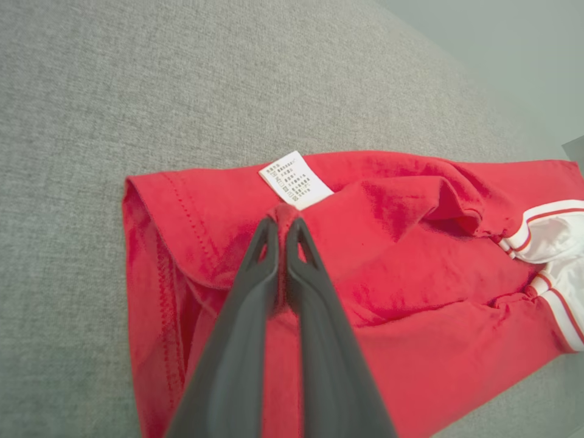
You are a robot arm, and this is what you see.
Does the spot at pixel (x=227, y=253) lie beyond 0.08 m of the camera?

yes

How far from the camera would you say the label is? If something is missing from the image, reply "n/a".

about 0.159 m

